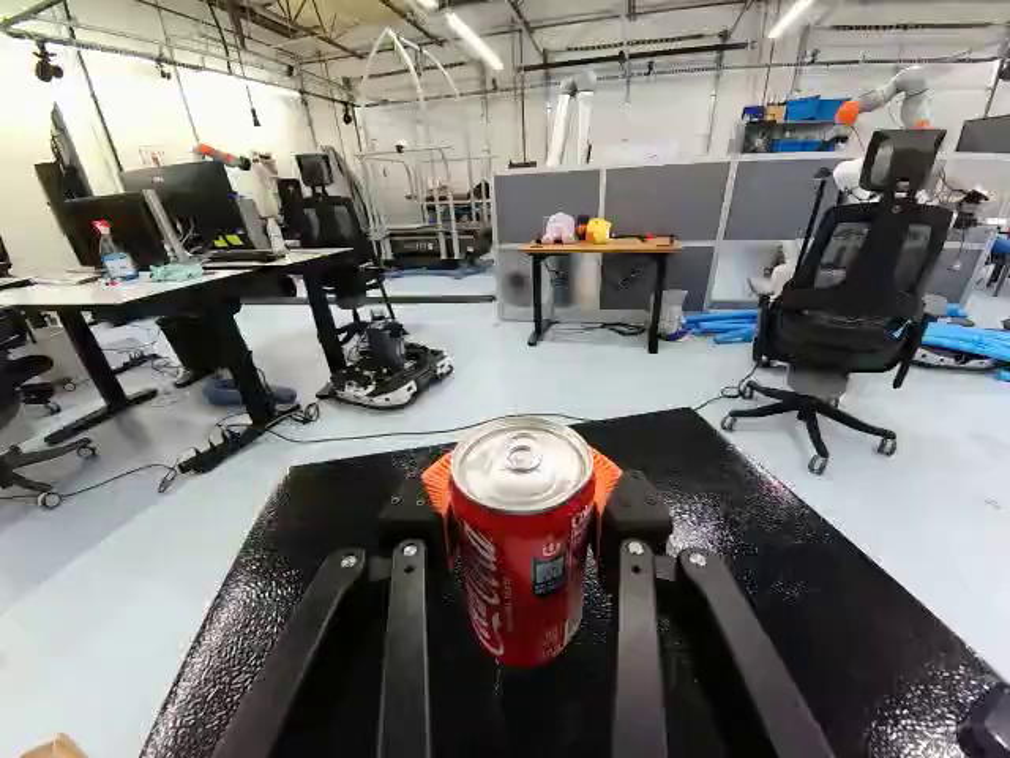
A gripper closing on the red can needs an opening of about 4.9 centimeters.
At full length, the red can measures close to 11.4 centimeters.
The depth at the red can is 13.8 centimeters.
